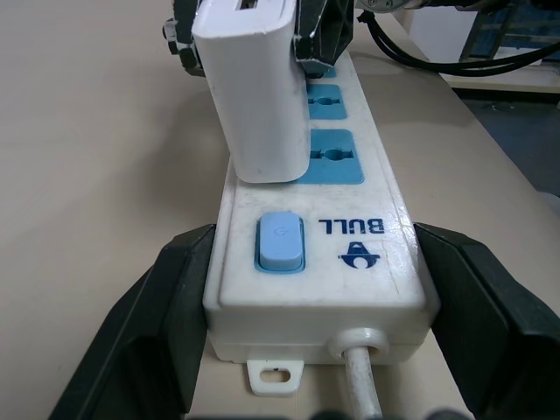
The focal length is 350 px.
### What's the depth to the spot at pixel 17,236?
5.2 inches.

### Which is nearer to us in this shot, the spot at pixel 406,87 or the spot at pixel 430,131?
The spot at pixel 430,131.

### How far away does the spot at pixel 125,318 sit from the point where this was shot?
2.5 inches.

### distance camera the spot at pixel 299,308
3.2 inches.

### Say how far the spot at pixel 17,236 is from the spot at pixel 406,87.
9.5 inches.

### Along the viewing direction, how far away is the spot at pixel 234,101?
3.3 inches.

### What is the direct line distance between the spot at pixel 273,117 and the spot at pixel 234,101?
0.4 inches.

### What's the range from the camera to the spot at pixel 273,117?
3.5 inches.

